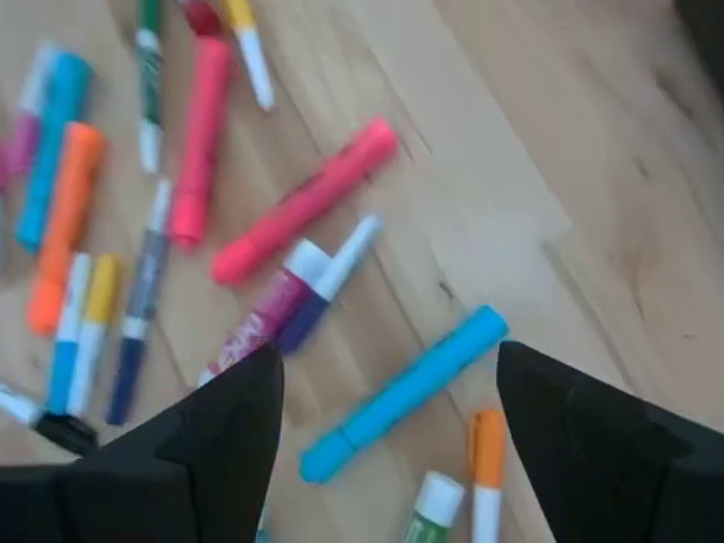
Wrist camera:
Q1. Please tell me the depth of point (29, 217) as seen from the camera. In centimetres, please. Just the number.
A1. 26.9

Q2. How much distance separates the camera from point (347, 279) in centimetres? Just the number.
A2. 25.6

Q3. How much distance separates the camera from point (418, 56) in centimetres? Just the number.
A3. 27.6

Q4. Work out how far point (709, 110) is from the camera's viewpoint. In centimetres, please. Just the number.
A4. 25.4

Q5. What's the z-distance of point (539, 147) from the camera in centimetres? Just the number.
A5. 25.9

